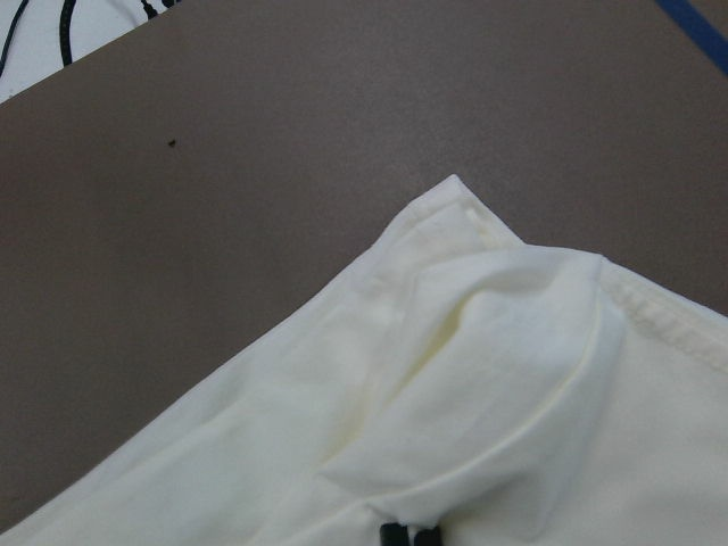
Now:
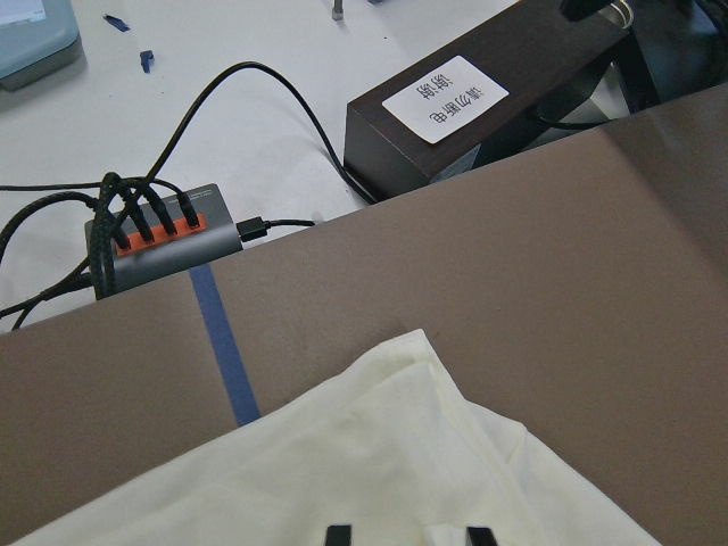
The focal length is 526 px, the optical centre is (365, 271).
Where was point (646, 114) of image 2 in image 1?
out of view
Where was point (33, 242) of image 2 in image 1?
out of view
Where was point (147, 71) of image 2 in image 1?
out of view
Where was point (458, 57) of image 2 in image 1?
out of view
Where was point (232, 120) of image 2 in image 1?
out of view
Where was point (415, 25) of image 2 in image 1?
out of view
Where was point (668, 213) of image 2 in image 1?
out of view
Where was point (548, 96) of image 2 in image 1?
out of view
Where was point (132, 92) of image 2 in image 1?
out of view
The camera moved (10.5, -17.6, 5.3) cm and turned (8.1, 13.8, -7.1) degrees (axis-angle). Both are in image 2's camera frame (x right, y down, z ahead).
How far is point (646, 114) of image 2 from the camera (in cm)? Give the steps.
In image 1: out of view, so can't triangulate
Estimated depth ≈ 32.6 cm
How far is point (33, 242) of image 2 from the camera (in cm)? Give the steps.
In image 1: out of view, so can't triangulate
Estimated depth ≈ 36.9 cm
